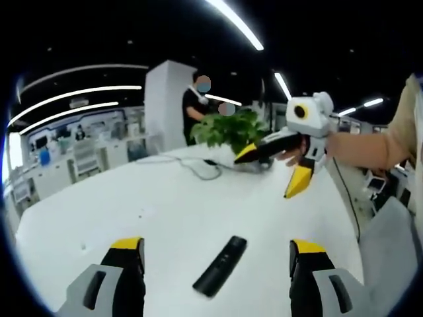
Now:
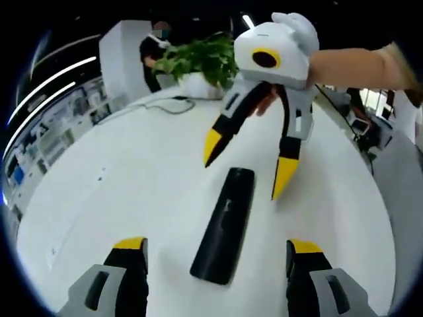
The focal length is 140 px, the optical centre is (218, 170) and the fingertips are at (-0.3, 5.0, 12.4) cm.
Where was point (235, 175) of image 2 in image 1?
[234, 241]
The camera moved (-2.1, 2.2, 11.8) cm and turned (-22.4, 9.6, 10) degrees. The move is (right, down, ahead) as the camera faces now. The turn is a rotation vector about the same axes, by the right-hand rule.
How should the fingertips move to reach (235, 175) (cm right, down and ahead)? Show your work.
In image 1: (234, 241)
Lens distortion: too large to triangulate
Estimated depth ≈ 19.3 cm
Right of the camera = (x − centre x) × depth / focal length = (235 − 218) × 19.3 / 140 = 2.3 cm
Down from the camera = (y − centre y) × depth / focal length = (175 − 170) × 19.3 / 140 = 0.7 cm
From the fingertips = (right, down, depth) − fingertips = (2.3, 0.7, 19.3) − (-0.3, 5.0, 12.4) = (2.6, -4.3, 6.9) cm
Between the fingers? no
